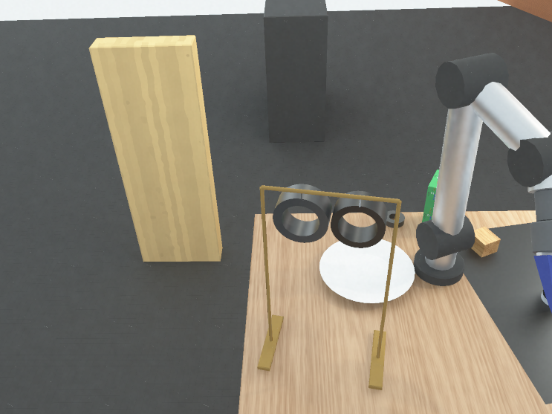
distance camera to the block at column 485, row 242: 1.50m.
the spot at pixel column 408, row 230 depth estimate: 1.62m.
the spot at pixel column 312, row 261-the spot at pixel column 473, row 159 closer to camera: The spot at pixel column 473, row 159.
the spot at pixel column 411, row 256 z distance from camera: 1.53m.
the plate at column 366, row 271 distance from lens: 1.48m.
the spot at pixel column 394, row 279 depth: 1.45m.
